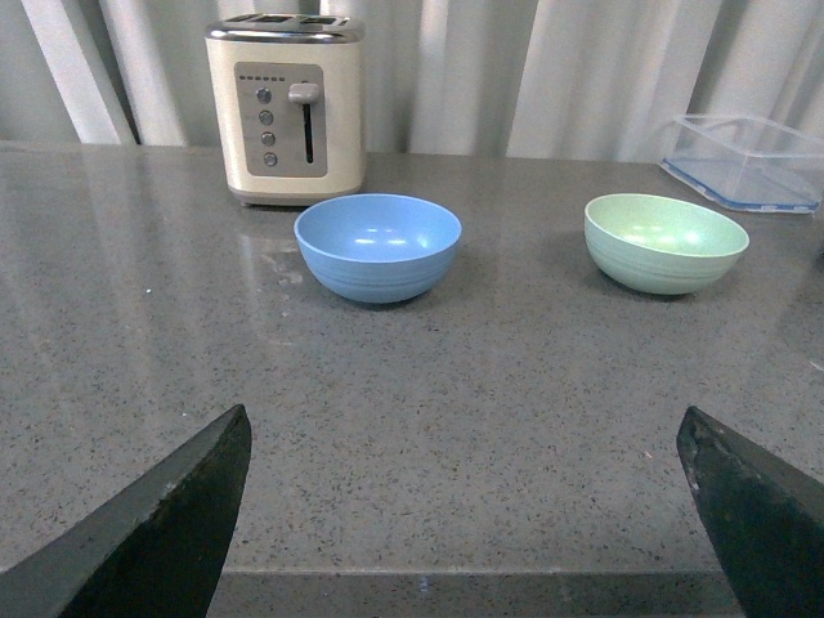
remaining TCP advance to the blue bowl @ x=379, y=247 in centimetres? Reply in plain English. For the fingertips to be even with the blue bowl @ x=379, y=247, the arm must advance 37 cm.
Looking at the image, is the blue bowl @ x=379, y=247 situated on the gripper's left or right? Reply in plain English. With the gripper as reference, the blue bowl @ x=379, y=247 sits to the left.
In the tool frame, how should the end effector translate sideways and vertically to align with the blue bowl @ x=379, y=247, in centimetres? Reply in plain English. The alignment correction needed for the blue bowl @ x=379, y=247 in the gripper's frame is 4 cm to the left and 11 cm down.
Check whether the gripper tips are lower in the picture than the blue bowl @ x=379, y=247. Yes.
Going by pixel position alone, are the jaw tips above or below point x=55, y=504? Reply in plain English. The jaw tips appear above point x=55, y=504 in the picture.
